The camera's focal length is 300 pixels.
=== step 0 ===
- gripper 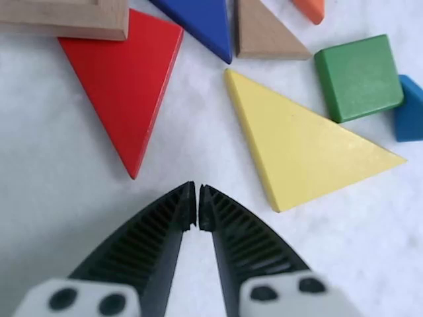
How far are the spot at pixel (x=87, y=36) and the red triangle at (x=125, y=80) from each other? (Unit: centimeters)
Estimated: 2.5 cm.
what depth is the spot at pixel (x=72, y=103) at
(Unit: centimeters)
14.8 cm, roughly.
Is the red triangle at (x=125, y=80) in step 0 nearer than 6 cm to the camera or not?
no
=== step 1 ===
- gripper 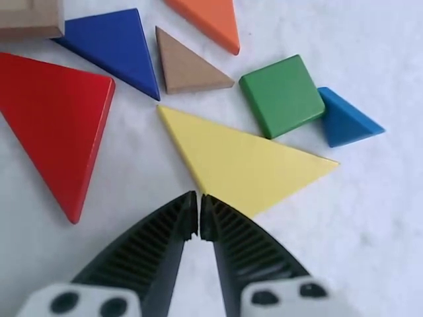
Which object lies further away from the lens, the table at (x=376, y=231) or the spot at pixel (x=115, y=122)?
I'd go with the table at (x=376, y=231).
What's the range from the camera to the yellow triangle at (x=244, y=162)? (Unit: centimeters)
It's roughly 15.2 cm from the lens.
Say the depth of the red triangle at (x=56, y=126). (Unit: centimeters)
It's roughly 13.5 cm from the lens.
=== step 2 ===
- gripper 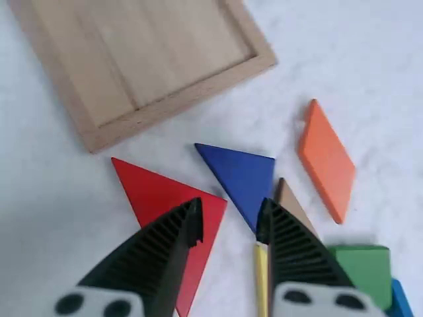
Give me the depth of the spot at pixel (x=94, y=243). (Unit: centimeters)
Around 16.3 cm.
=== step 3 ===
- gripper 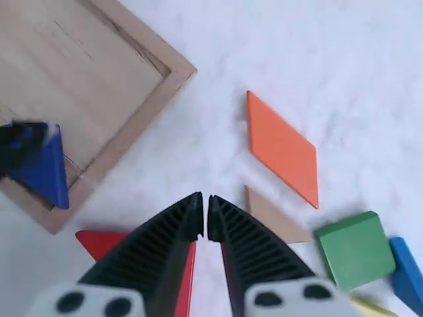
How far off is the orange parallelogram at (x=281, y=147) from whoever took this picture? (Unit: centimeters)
The orange parallelogram at (x=281, y=147) sits about 16.3 cm away.
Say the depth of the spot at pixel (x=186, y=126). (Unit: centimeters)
I'd say 17.0 cm.
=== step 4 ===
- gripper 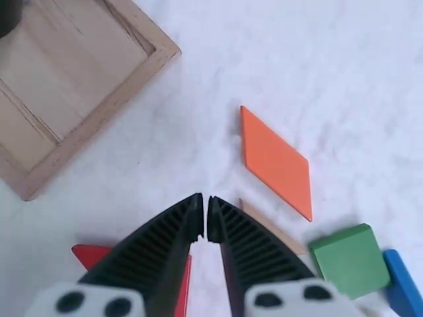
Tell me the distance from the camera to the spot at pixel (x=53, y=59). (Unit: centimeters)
That's 17.2 cm.
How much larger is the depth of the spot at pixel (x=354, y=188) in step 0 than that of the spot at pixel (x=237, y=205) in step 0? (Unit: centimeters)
The spot at pixel (x=354, y=188) in step 0 is farther by 5.3 cm.
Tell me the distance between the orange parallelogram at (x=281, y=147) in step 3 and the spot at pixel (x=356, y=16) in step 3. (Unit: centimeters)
They're about 8.5 cm apart.
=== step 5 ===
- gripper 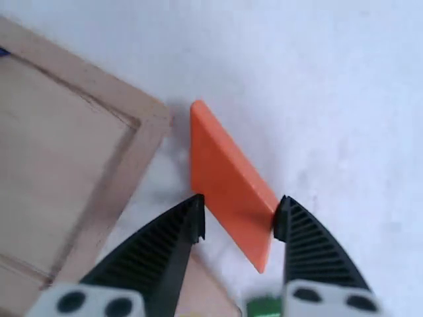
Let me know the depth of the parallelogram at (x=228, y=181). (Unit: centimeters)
Maybe 11.1 cm.
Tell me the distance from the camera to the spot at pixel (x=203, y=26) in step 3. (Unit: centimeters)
It's about 16.7 cm away.
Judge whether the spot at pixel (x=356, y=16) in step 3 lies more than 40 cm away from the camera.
no
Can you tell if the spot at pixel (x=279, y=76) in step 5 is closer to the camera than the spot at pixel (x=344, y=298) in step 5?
no
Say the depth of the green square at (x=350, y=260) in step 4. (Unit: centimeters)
16.5 cm or so.
